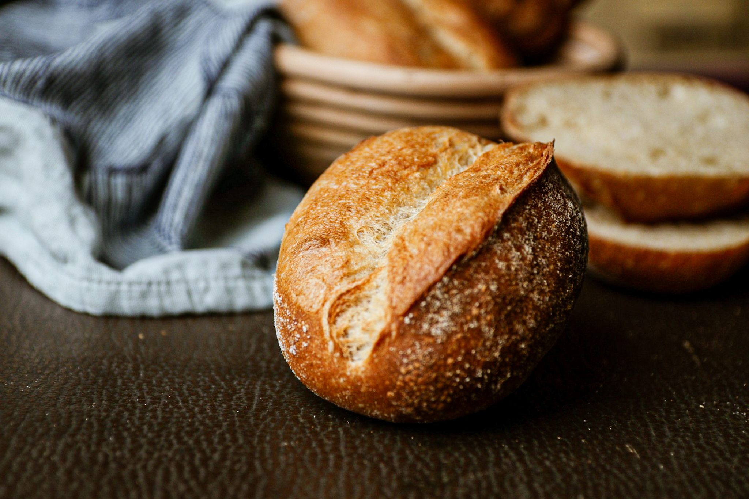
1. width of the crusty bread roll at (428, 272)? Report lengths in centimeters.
Around 8.7 centimetres.
